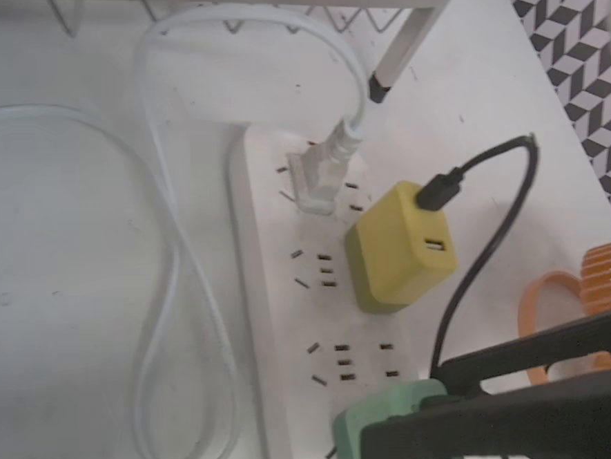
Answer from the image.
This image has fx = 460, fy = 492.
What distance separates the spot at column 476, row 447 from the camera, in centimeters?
Approximately 9.8 cm
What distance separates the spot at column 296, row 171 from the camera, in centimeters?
Approximately 24.7 cm
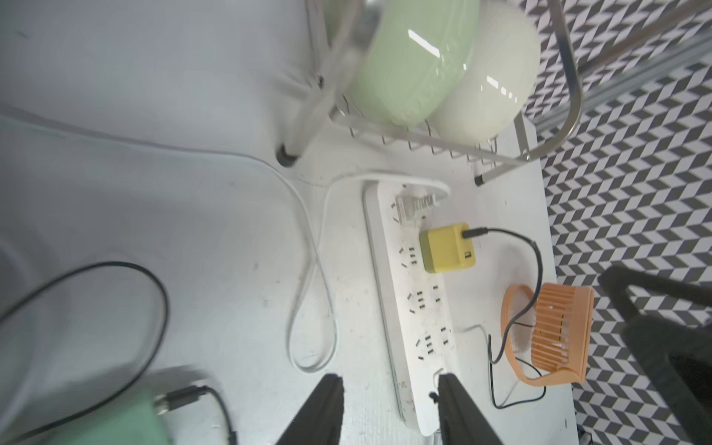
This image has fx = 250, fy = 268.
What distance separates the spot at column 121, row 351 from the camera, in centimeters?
Approximately 14.5 cm
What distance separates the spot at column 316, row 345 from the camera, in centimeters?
Approximately 21.8 cm
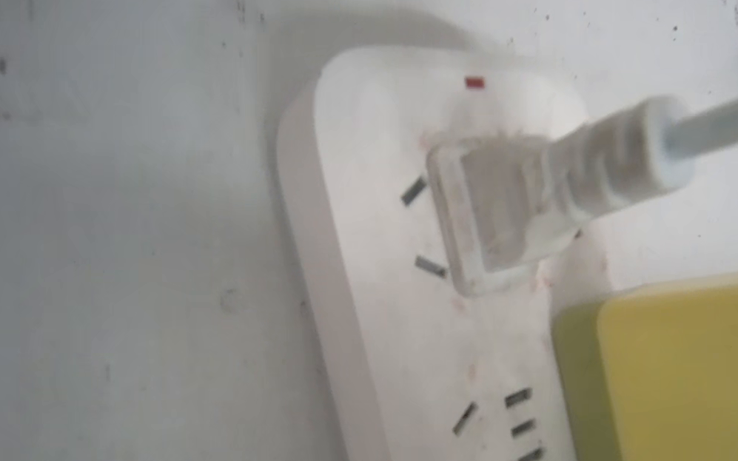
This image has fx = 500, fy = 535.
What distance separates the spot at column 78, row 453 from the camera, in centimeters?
Approximately 9.1 cm
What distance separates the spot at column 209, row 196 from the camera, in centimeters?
Approximately 11.2 cm
